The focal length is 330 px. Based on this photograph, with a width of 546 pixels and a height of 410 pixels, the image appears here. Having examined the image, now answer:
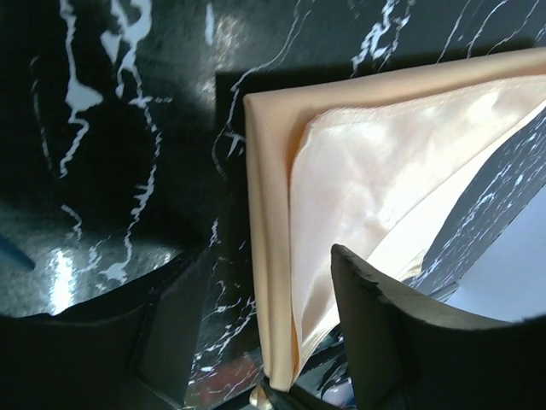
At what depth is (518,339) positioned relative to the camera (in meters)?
0.04

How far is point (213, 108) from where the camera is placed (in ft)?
0.36

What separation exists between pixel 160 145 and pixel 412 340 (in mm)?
89

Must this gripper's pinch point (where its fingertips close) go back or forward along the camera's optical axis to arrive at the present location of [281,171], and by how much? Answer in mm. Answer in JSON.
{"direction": "back", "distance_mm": 20}

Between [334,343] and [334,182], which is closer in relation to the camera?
[334,182]

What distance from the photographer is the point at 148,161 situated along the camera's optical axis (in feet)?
0.35

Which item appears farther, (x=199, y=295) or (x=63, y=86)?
(x=199, y=295)

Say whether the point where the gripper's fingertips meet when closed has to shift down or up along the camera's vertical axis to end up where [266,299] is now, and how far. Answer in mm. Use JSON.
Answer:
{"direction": "down", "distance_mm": 29}

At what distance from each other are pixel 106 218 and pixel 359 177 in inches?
4.88

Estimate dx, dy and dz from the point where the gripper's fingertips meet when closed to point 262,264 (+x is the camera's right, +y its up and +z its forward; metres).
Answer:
(-0.004, -0.007, 0.010)

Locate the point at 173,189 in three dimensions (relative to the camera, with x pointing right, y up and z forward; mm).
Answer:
(-37, 7, 121)

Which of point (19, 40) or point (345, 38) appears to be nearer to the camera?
point (19, 40)

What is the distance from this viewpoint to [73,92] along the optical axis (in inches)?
3.31

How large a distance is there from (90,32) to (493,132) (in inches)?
9.36

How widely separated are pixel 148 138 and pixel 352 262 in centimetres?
7.9

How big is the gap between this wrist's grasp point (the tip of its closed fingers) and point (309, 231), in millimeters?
39

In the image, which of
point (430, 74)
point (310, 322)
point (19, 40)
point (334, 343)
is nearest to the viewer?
point (19, 40)

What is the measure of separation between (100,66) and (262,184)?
6.6 centimetres

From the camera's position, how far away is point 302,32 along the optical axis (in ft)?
0.36

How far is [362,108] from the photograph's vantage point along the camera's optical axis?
5.37 inches

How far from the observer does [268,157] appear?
0.401 feet

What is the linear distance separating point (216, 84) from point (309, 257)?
122 mm

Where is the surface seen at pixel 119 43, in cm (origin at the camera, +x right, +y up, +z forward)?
(-3.9, 4.1, 8.3)

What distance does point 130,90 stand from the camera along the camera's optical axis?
3.60 inches

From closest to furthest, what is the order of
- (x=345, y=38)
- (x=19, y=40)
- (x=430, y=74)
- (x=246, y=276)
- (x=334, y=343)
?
(x=19, y=40), (x=345, y=38), (x=430, y=74), (x=246, y=276), (x=334, y=343)

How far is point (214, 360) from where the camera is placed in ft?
0.77

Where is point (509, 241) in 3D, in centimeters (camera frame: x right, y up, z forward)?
(44.1, -6.2, 61.7)
